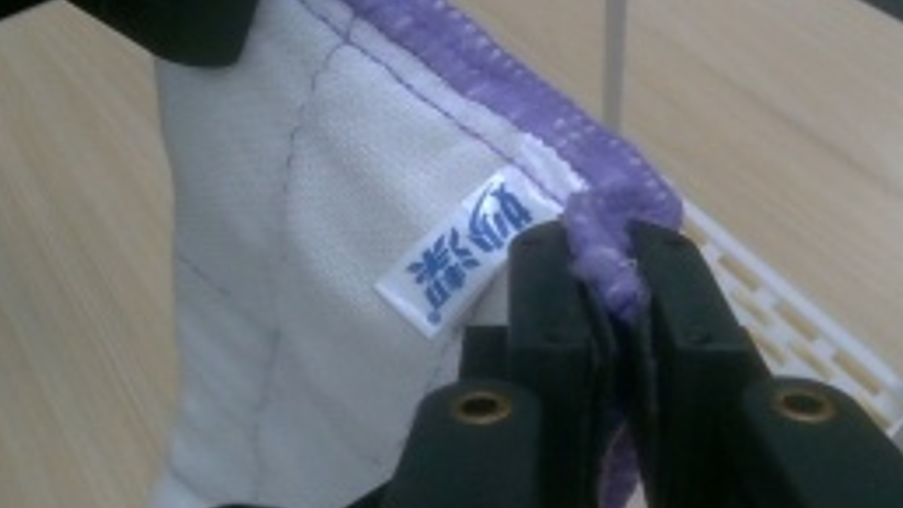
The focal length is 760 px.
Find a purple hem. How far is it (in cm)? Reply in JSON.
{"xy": [624, 194], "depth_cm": 10.3}
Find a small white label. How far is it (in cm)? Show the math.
Position in the image: (446, 271)
Edge pixels: (404, 317), (528, 184)
Span in the image = √((528 - 404)² + (317 - 184)²) = 182 px
True span ≈ 2.6 cm
Depth = focal length × true span / span in the image = 760 × 2.6 / 182 = 10.9 cm
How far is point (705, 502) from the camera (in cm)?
7.7
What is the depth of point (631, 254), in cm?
9.6
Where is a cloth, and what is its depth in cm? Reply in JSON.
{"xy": [379, 148], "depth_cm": 11.3}
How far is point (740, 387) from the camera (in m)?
0.074
